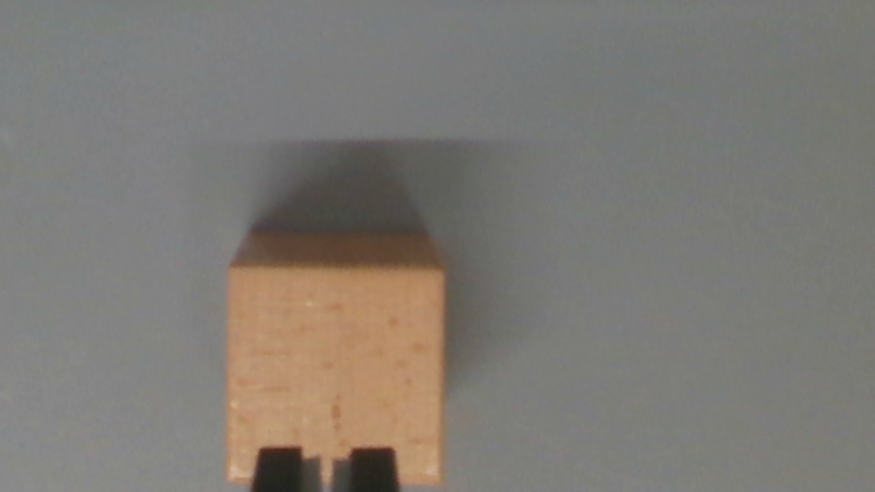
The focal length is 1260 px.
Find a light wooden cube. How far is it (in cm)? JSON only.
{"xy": [337, 316], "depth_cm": 25.5}
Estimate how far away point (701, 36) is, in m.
0.30
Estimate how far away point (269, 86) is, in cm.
29.6
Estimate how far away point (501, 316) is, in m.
0.30
